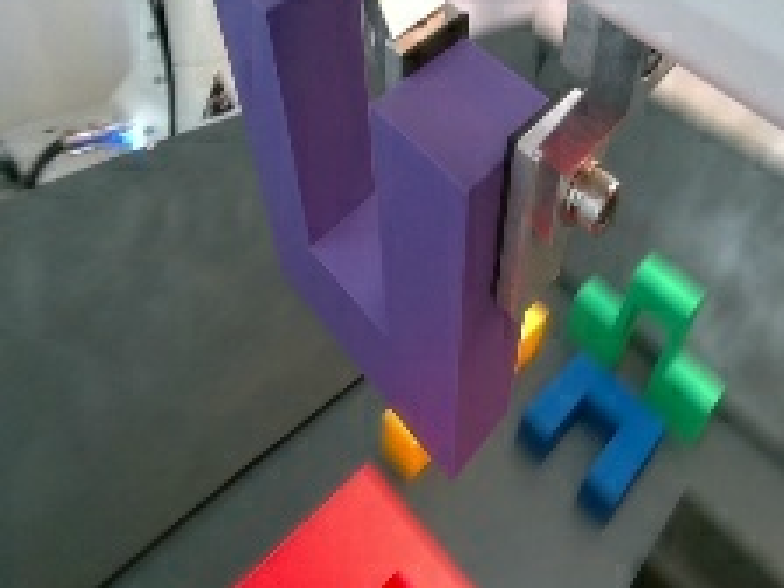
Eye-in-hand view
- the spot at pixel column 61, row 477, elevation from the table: 53 millimeters
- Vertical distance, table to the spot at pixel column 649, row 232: 67 millimeters
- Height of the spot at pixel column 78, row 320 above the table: 108 millimeters
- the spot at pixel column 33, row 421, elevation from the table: 79 millimeters
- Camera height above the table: 387 millimeters
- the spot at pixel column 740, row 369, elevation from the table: 31 millimeters
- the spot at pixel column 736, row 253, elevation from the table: 88 millimeters
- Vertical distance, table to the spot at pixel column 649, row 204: 82 millimeters
